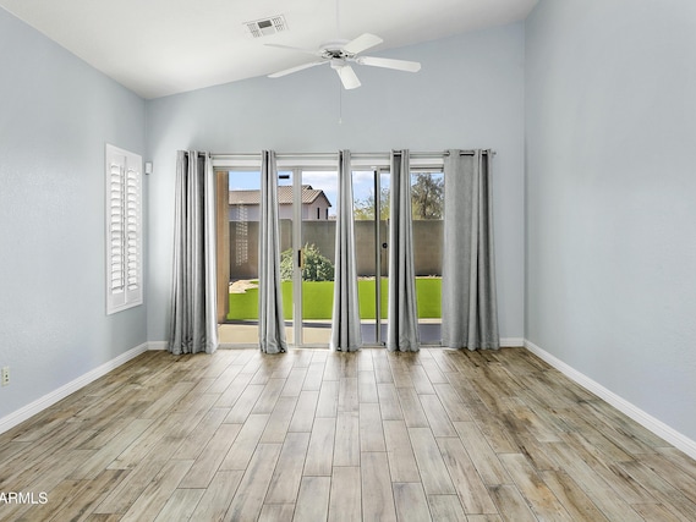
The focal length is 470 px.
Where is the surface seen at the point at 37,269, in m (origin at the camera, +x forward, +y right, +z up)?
(3.47, -2.27, -0.06)

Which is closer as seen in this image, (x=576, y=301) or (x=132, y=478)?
(x=132, y=478)

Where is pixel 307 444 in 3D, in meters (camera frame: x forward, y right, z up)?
(2.91, -0.25, -1.13)

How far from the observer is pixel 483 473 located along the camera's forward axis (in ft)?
8.30

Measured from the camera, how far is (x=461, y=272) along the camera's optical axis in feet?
17.4

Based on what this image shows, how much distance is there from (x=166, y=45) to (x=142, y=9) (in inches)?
25.4

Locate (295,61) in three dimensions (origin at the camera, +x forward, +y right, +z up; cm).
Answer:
(500, -55, 210)

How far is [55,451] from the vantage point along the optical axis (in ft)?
9.28

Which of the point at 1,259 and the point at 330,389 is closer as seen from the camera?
the point at 1,259

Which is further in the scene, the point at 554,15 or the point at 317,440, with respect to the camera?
the point at 554,15

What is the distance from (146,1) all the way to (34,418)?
3.04 m

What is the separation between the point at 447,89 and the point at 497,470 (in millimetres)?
4120

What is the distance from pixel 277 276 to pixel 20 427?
105 inches

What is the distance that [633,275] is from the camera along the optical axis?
331 centimetres

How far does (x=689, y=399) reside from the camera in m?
2.77

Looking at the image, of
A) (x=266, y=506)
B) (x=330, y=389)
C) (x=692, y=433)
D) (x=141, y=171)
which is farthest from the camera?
(x=141, y=171)

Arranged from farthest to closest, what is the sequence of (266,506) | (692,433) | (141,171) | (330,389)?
1. (141,171)
2. (330,389)
3. (692,433)
4. (266,506)

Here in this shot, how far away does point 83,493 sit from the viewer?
2358 mm

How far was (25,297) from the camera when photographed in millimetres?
3341

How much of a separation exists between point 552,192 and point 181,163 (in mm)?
3857

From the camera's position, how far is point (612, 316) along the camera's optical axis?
3.59 metres

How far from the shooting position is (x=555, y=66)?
14.8 ft

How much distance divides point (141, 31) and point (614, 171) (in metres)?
3.81
